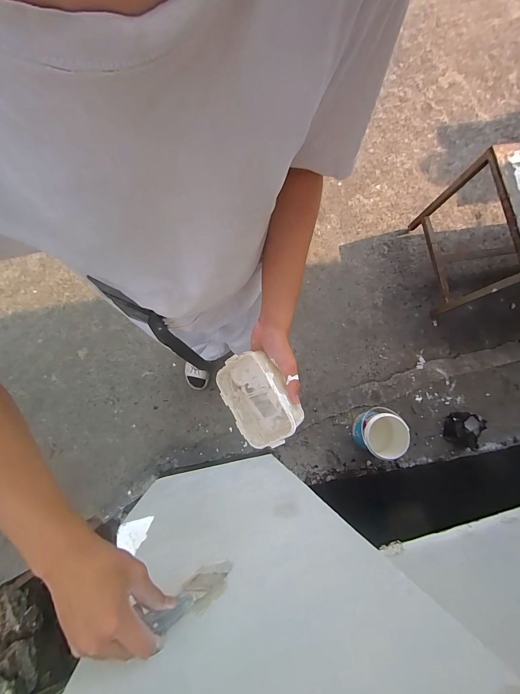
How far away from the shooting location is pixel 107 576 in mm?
311

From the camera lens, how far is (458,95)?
1759 mm

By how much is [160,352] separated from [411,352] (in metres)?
1.257

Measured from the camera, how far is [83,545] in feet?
1.056

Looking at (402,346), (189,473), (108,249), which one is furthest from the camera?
(402,346)

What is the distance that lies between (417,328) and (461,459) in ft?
2.112

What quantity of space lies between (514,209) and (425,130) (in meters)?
0.976

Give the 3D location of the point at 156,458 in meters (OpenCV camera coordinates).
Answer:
(-0.495, 0.531, 1.433)

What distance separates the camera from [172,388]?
1.462m

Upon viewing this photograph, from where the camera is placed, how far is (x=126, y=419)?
1.450 meters

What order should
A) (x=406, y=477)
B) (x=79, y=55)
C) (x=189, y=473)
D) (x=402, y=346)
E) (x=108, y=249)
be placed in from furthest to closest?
(x=402, y=346) → (x=406, y=477) → (x=189, y=473) → (x=108, y=249) → (x=79, y=55)

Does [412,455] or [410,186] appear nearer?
[412,455]

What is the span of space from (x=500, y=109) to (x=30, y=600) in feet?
12.694

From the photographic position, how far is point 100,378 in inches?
57.68

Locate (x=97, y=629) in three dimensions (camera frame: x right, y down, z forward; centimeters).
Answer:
(-15.2, 26.2, 27.9)

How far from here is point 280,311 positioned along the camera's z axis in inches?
18.08

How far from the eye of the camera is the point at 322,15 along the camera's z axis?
0.594ft

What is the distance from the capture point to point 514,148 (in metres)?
1.100

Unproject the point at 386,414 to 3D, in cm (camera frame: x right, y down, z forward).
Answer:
(55.7, 29.7, 131.7)

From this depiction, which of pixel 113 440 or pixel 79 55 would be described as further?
pixel 113 440

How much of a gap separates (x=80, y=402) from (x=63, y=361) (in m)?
0.226

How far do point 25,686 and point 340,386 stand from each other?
206.5 cm

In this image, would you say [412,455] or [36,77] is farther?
[412,455]
